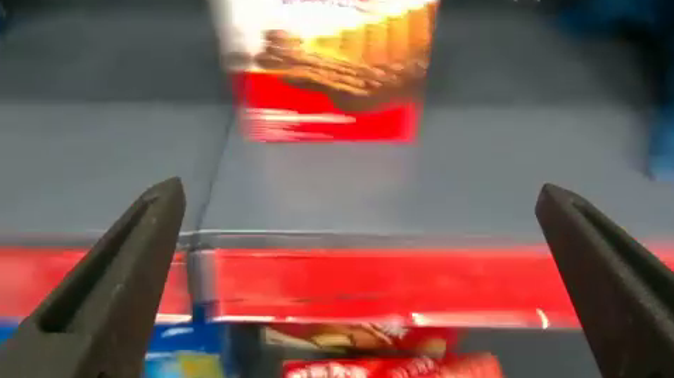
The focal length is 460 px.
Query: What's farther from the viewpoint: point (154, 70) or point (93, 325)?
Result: point (154, 70)
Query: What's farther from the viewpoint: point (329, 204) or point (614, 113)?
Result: point (614, 113)
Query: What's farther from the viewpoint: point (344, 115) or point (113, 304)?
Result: point (344, 115)
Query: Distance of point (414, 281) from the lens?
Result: ~22.6 cm
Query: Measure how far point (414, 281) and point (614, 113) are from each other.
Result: ~20.7 cm
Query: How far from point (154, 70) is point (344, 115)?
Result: ~16.3 cm
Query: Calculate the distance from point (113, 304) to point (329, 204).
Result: ~17.5 cm
